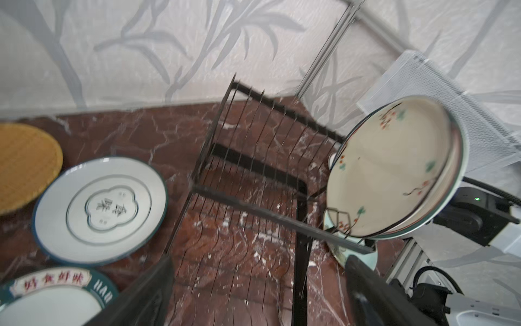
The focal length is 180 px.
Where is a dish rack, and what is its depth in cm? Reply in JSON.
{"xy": [248, 226], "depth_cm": 45.9}
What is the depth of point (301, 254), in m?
0.474
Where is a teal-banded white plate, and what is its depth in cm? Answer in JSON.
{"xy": [100, 209], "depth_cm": 35.3}
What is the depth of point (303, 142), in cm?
71.6
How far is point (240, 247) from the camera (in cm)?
42.6
